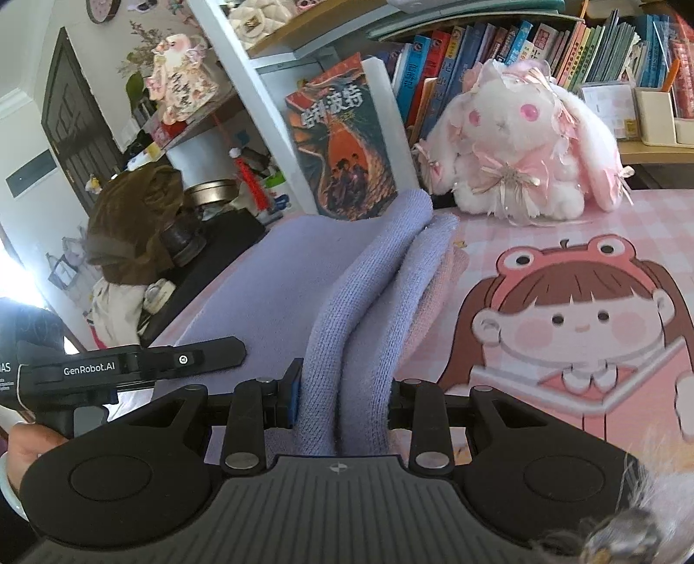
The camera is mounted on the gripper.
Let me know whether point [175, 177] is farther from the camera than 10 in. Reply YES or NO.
YES
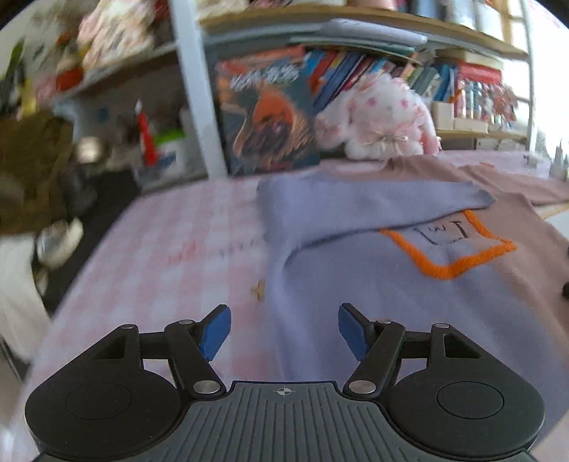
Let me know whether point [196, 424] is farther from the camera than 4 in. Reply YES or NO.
NO
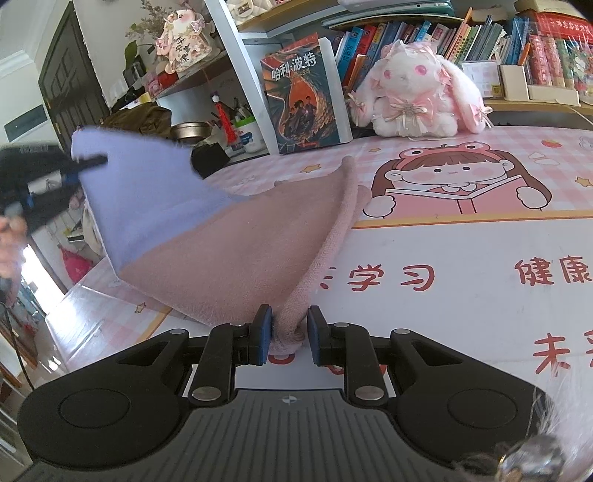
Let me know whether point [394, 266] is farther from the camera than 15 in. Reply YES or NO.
NO
